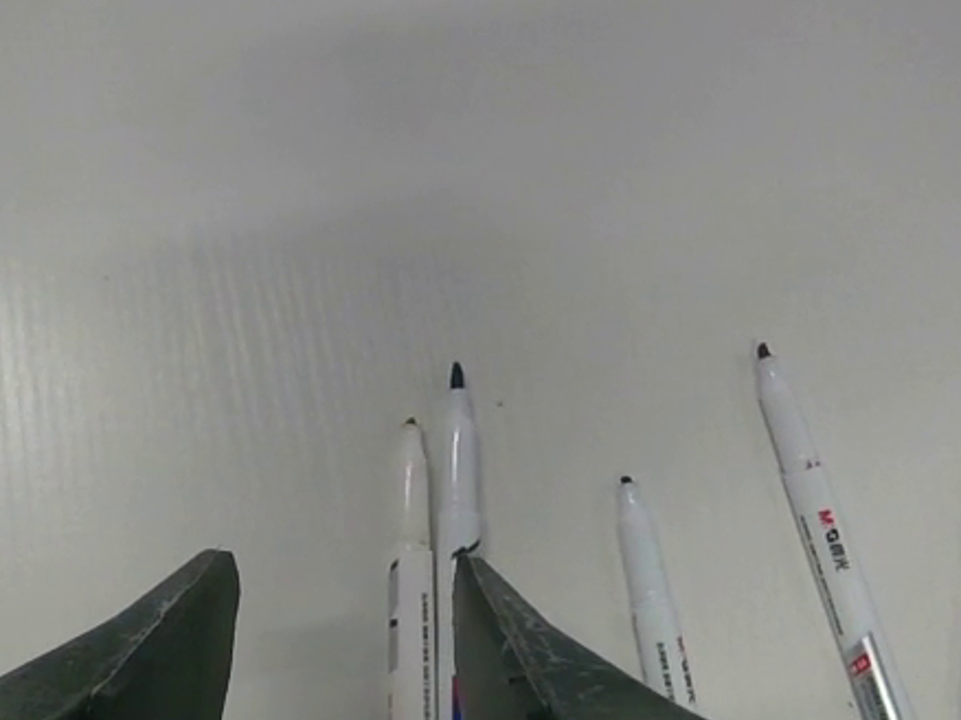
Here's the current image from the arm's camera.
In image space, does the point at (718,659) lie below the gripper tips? yes
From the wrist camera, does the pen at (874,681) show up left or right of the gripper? right
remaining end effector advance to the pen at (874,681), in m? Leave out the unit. 0.014
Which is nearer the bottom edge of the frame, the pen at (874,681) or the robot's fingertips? the pen at (874,681)
